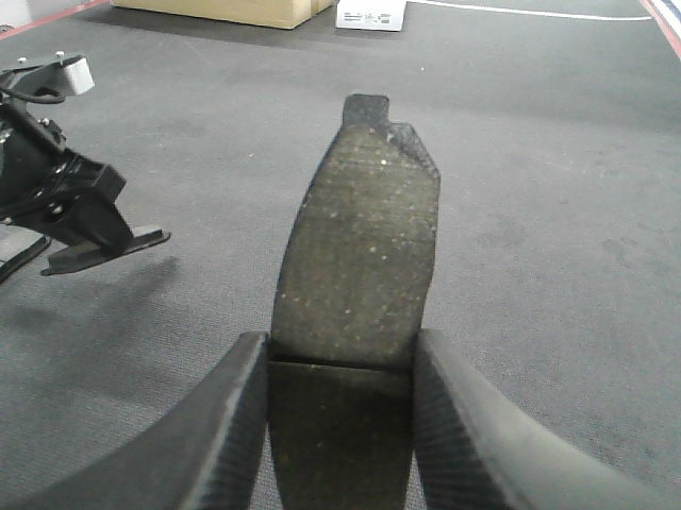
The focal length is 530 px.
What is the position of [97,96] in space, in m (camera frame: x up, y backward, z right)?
(0.216, -0.804, -0.366)

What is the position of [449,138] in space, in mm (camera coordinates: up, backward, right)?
(136, -716, 151)

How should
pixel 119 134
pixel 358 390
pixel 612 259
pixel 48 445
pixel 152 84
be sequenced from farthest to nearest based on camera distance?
pixel 152 84
pixel 119 134
pixel 612 259
pixel 48 445
pixel 358 390

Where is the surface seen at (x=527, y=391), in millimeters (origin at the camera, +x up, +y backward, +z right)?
(-112, -386, 138)

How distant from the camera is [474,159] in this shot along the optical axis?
670 mm

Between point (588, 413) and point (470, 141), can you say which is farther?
point (470, 141)

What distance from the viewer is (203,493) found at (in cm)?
6.5

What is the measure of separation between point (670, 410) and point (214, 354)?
0.34 m

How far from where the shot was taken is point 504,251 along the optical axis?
1.703ft

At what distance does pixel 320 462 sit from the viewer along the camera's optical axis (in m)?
0.12

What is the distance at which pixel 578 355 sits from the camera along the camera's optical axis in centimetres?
41.4

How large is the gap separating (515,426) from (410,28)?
118.5 cm

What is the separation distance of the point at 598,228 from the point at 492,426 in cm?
53.8

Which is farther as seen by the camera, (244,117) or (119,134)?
(244,117)

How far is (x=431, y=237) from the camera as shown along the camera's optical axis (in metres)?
0.11

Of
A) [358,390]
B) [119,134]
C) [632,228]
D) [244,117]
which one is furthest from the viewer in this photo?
[244,117]

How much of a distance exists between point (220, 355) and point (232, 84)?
57.2 centimetres

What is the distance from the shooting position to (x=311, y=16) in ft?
3.89

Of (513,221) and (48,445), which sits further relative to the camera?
(513,221)

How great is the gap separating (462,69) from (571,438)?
2.399 feet

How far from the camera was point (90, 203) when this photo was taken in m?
0.39

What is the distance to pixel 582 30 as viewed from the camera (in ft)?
3.81

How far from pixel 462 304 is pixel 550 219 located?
0.18 m
